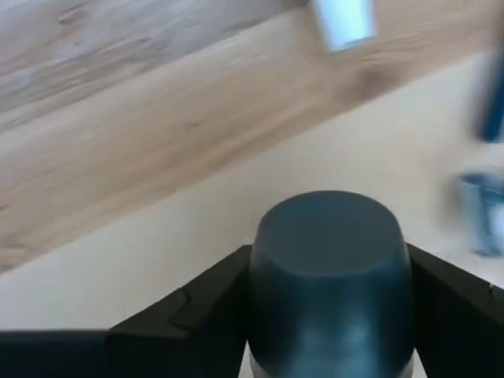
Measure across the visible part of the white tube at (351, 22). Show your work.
Physical size ≈ 1.8 cm
Edges: (319, 26), (373, 20)
Size in pixels = sqrt((373 - 319)^2 + (26 - 20)^2) = 54 px
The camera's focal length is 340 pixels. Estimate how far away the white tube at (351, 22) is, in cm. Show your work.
Distance = focal length * physical size / size in pixels = 340 * 1.8 / 54 = 11.3 cm
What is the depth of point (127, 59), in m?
0.12
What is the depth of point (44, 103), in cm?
11.6
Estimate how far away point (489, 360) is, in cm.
6.2
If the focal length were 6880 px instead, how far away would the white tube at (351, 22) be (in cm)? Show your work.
Distance = focal length * physical size / size in pixels = 6880 * 1.8 / 54 = 229.3 cm
